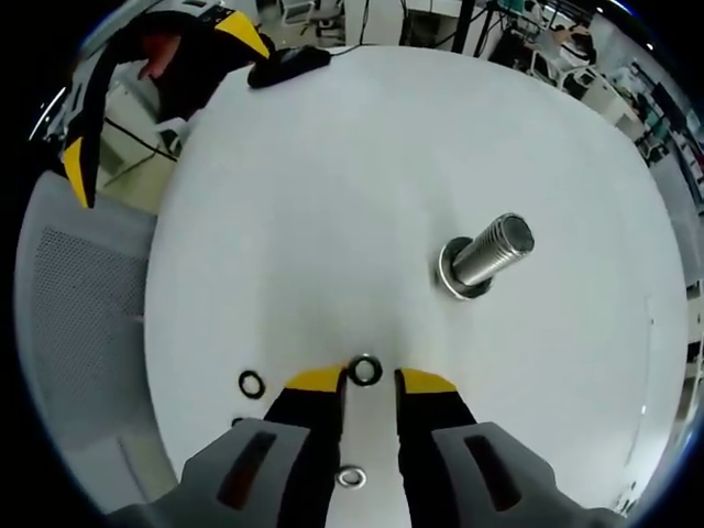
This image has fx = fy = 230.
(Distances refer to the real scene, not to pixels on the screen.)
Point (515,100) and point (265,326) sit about 15.0 inches from each other.
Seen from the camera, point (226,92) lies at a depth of 8.3 inches.
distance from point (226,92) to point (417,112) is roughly 10.1 inches
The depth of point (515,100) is 7.9 inches.
